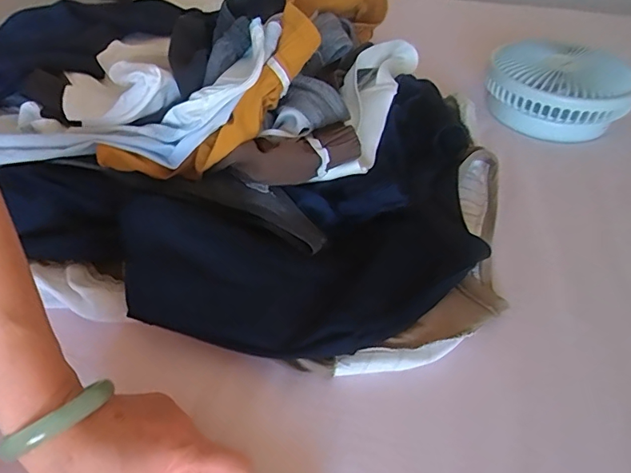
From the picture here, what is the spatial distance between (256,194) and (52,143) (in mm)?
201

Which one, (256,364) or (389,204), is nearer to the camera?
(256,364)

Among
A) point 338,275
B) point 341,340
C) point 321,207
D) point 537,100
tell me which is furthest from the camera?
point 537,100

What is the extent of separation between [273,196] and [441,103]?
0.27m

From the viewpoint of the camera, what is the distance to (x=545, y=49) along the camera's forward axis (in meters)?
0.66

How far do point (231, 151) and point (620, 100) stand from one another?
18.23 inches

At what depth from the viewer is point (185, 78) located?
0.44m

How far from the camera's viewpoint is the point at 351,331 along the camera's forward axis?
350 mm

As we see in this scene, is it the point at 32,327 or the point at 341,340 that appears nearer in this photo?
the point at 32,327

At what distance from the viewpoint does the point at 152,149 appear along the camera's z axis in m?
0.43

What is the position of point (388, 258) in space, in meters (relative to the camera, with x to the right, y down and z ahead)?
(0.064, 0.019, 0.415)

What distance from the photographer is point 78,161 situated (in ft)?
1.45

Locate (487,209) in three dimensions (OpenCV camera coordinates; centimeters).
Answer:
(17.7, -2.8, 48.8)

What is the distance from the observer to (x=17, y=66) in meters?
0.55

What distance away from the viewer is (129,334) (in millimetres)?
371

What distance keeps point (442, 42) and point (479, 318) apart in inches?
33.39

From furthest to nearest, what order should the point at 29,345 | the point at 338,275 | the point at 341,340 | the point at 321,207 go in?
1. the point at 321,207
2. the point at 338,275
3. the point at 341,340
4. the point at 29,345

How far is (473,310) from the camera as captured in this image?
39.7 centimetres

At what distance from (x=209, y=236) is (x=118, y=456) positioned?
0.17 m

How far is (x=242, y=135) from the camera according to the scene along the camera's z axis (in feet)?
1.41

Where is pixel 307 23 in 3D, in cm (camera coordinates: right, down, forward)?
(-0.8, -19.9, 43.4)

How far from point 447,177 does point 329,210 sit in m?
0.15
